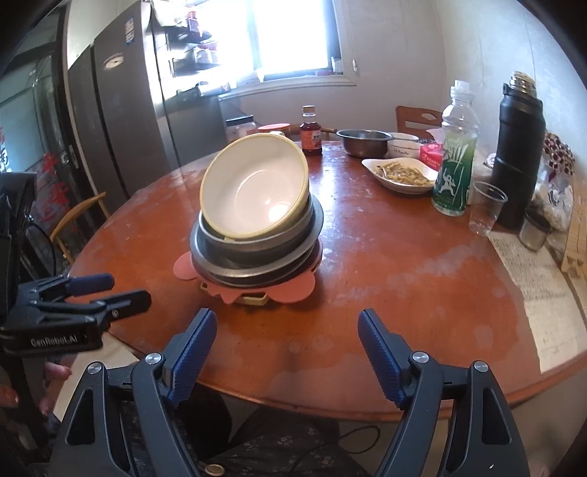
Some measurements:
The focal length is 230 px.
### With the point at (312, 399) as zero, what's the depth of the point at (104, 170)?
Roughly 939 millimetres farther from the camera.

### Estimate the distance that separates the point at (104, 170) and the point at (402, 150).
approx 1694 millimetres

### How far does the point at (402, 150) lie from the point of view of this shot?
473 millimetres from the camera.

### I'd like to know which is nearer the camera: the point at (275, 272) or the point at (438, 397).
It's the point at (438, 397).

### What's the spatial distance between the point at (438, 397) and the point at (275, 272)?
About 167 millimetres.

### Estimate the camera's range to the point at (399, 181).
The depth is 406 millimetres.

